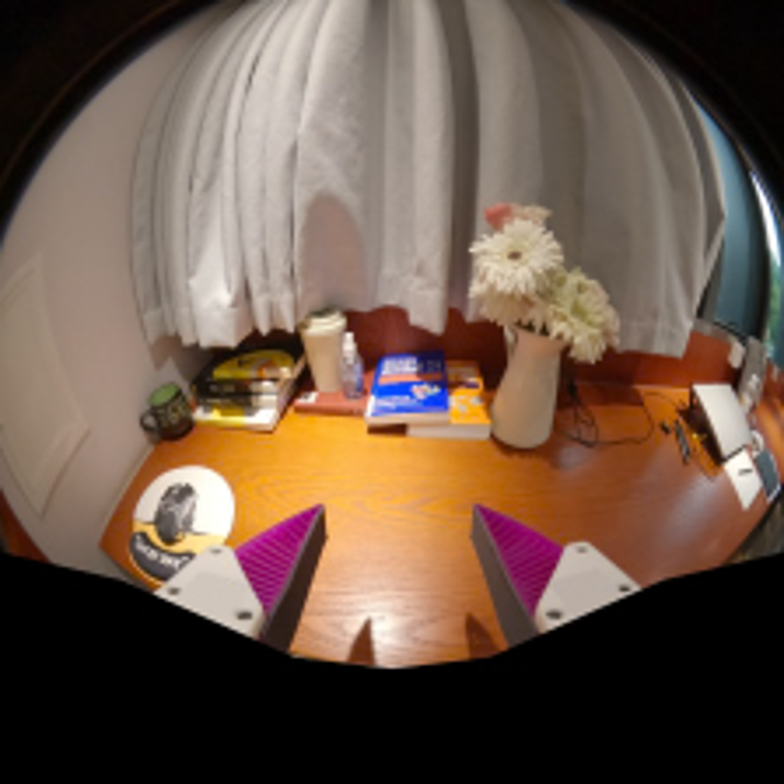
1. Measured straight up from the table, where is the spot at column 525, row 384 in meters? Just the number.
0.122
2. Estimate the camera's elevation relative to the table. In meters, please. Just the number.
0.390
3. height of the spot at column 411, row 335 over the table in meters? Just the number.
0.099
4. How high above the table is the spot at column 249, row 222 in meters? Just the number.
0.386
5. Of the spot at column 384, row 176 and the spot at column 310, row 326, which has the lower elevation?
spot at column 310, row 326
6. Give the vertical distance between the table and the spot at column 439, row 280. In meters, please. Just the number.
0.269
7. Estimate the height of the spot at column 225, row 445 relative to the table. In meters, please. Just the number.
0.000
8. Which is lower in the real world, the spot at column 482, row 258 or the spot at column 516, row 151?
spot at column 482, row 258
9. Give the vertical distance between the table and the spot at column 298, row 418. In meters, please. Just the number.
0.000
